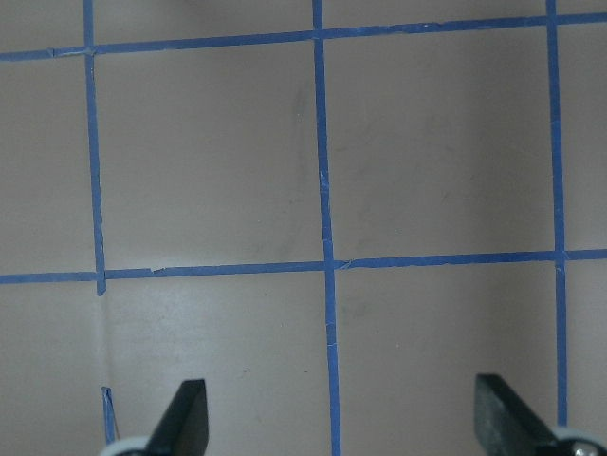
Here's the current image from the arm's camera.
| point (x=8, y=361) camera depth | 480 millimetres |
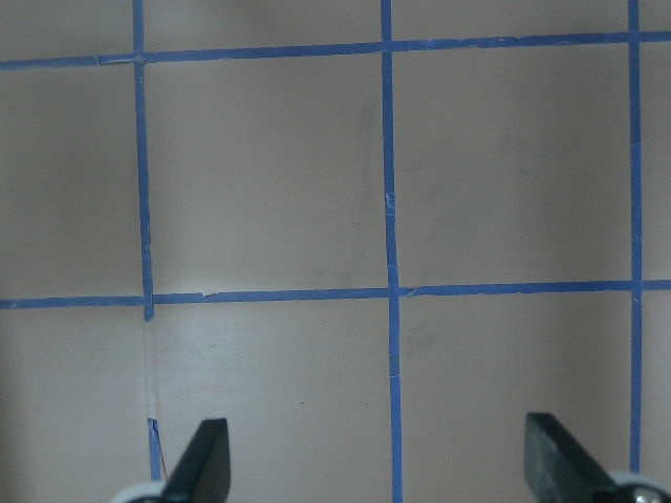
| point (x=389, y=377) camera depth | 486 millimetres |
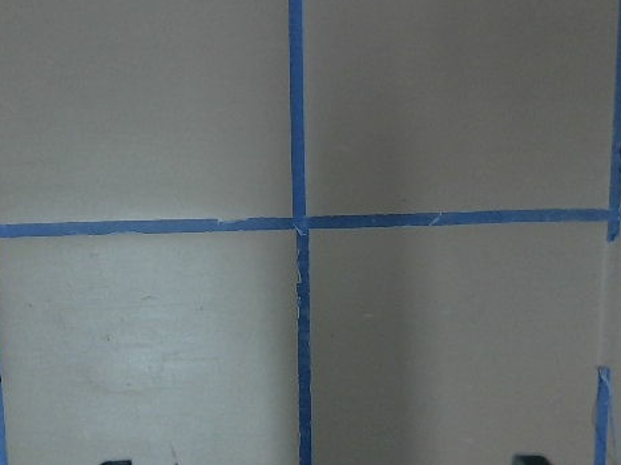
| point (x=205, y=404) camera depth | 477 millimetres |
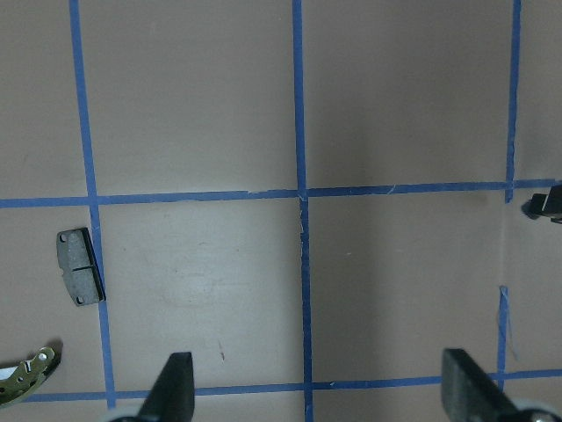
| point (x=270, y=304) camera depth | 485 millimetres |
